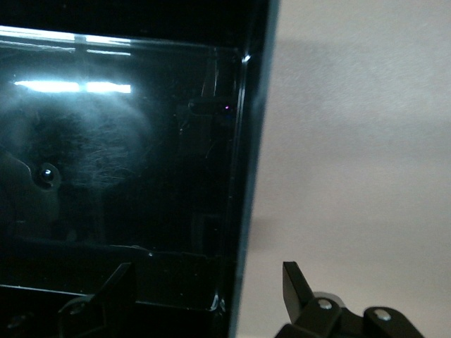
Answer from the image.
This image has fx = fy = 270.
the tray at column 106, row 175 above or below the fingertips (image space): above
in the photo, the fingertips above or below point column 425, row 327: above
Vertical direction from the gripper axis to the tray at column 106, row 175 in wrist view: up
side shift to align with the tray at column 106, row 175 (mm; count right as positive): -80
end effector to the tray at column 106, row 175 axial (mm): 48
